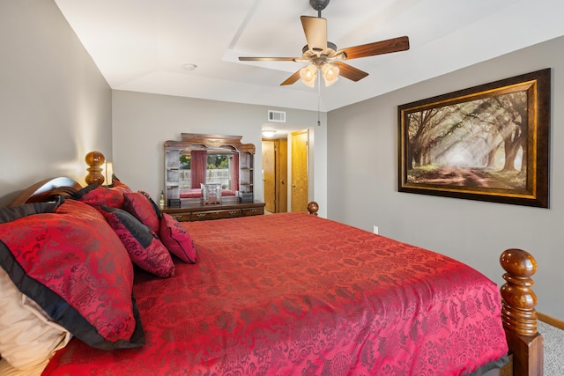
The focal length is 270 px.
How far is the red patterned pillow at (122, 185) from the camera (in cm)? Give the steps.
Opposite edges: (112, 175), (132, 191)
Real span: about 22.9 cm
Apparent span = sqrt((132 - 112)^2 + (191 - 175)^2) = 26 px
Depth = focal length * real span / apparent span = 270 * 22.9 / 26 = 237.8 cm
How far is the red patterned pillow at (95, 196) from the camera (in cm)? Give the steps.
Opposite edges: (73, 194), (124, 201)
Real span: about 27.0 cm
Apparent span = sqrt((124 - 73)^2 + (201 - 194)^2) = 51 px
Depth = focal length * real span / apparent span = 270 * 27.0 / 51 = 142.9 cm
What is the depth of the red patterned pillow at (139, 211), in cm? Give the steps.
Opposite edges: (124, 193), (160, 222)
Real span: about 25.8 cm
Apparent span = sqrt((160 - 124)^2 + (222 - 193)^2) = 46 px
Depth = focal length * real span / apparent span = 270 * 25.8 / 46 = 151.4 cm
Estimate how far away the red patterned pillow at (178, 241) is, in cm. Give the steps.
Opposite edges: (161, 217), (195, 263)
Real span: about 31.3 cm
Apparent span = sqrt((195 - 161)^2 + (263 - 217)^2) = 57 px
Depth = focal length * real span / apparent span = 270 * 31.3 / 57 = 148.3 cm
